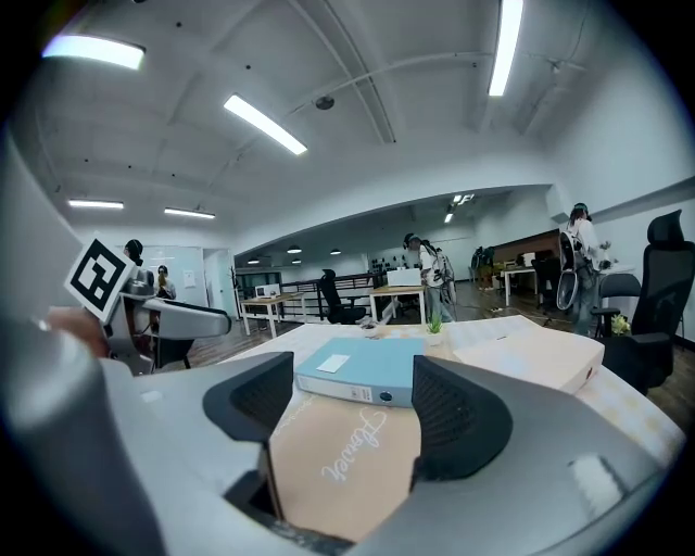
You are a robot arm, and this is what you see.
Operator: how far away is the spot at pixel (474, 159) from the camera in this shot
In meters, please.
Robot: 1.906 meters
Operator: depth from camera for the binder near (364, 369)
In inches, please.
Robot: 13.8 inches
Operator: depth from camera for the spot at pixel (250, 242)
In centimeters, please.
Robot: 420.8 centimeters
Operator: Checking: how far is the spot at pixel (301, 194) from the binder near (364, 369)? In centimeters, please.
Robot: 372.8 centimeters
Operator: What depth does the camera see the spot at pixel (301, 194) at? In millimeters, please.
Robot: 3301 millimeters
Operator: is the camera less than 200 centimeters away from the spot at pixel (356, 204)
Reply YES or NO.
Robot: NO
